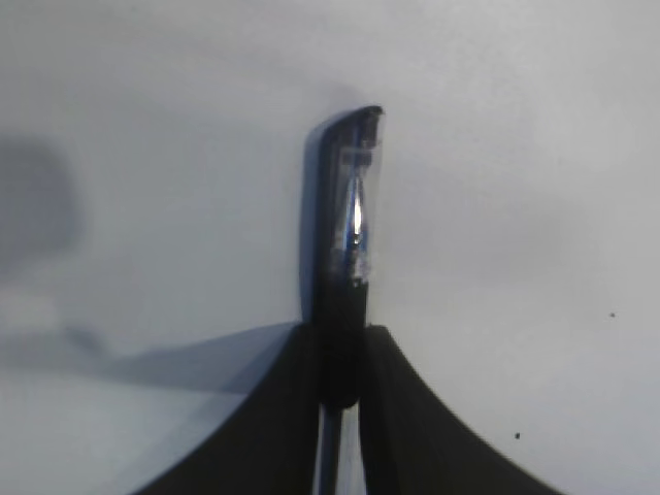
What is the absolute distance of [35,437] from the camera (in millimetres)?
113

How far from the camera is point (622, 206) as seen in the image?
12.8 centimetres

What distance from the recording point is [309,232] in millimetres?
114

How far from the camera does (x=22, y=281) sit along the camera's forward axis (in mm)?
105

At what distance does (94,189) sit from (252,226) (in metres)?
0.03

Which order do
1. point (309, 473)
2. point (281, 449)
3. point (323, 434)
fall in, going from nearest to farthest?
point (281, 449)
point (309, 473)
point (323, 434)

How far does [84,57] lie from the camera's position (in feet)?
0.32

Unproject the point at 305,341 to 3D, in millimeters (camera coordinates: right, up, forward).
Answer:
(-5, -24, 107)

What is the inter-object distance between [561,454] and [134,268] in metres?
0.12

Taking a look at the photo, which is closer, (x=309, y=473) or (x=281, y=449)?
(x=281, y=449)

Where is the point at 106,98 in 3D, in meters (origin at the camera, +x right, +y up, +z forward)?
(-0.044, 0.026, 0.099)

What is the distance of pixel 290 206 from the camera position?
111mm

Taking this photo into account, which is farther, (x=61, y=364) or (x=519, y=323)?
(x=519, y=323)

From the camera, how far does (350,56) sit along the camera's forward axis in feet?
0.35

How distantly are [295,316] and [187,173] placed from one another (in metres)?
0.04

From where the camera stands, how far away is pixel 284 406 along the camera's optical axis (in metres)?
0.08

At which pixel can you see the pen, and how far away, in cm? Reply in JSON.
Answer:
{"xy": [351, 217], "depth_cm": 10.9}

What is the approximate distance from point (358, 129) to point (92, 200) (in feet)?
0.18
